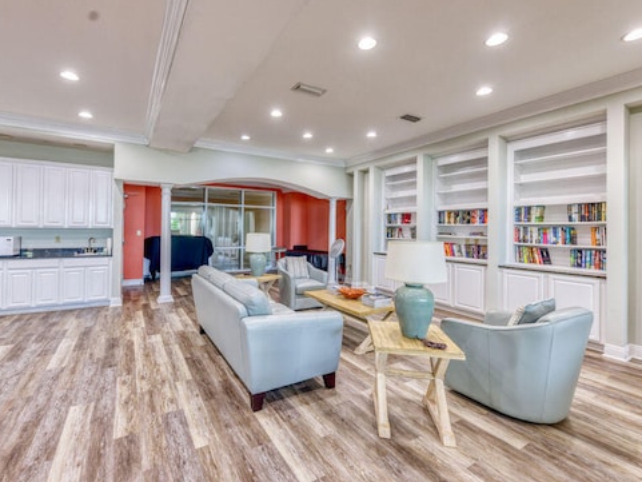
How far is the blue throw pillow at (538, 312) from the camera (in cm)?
222.7
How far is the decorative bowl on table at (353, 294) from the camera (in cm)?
378.2
